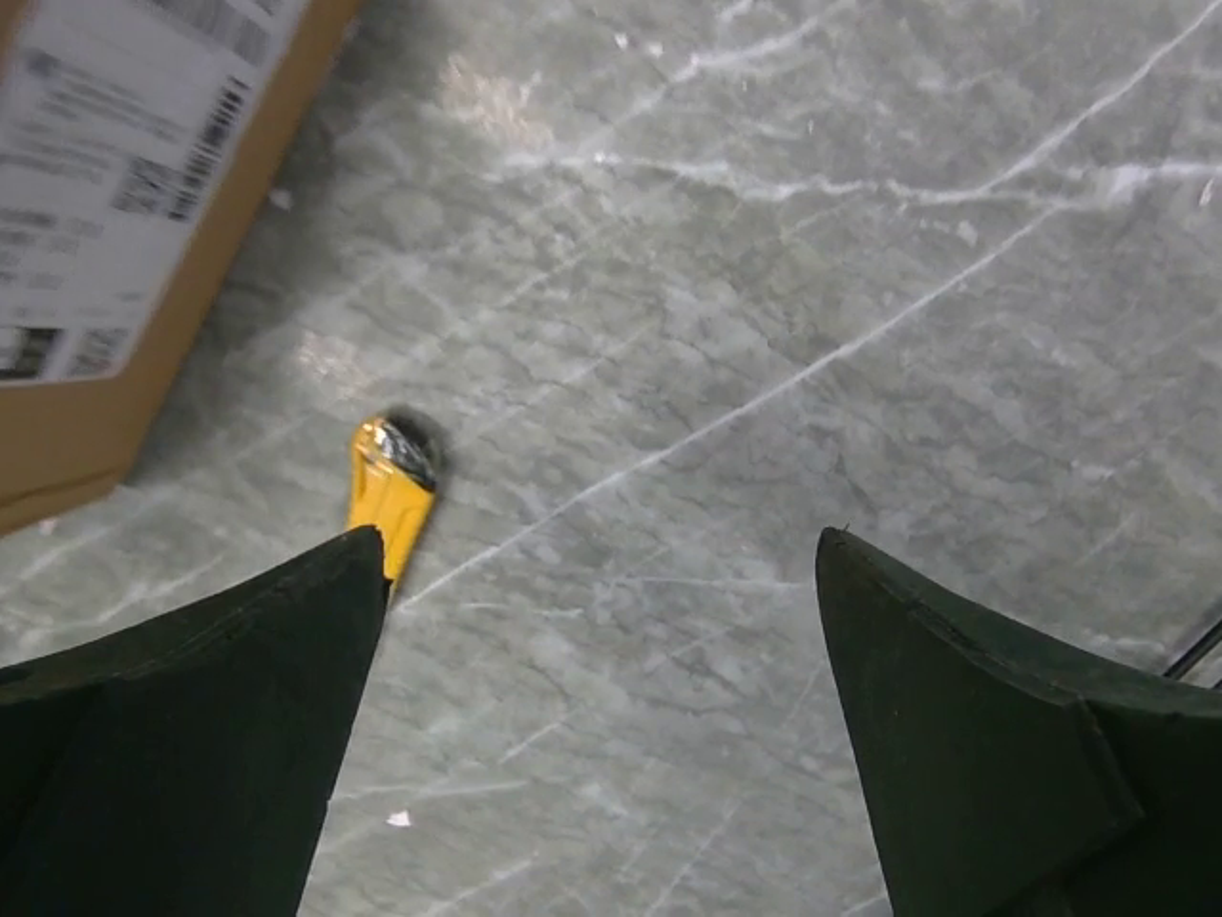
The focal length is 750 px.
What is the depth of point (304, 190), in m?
0.244
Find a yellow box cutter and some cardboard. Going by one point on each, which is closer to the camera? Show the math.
Yellow box cutter: at (396, 444), depth ~ 25.5 cm
Cardboard: at (69, 434), depth ~ 21.4 cm
Compare the depths: 21.4 < 25.5
Closer: cardboard
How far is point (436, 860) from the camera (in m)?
0.316
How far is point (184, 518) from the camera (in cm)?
27.2
